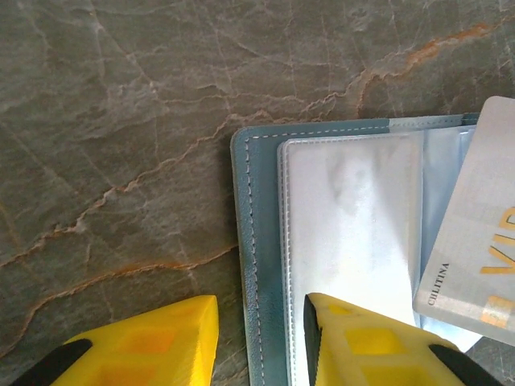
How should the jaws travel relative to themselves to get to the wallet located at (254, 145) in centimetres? left: 0.1; up: 4.6; forward: 1.4
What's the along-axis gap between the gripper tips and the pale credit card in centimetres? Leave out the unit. 1.6
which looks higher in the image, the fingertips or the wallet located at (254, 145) the wallet located at (254, 145)
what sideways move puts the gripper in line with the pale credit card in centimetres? right: 7.3
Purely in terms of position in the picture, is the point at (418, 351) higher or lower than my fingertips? lower
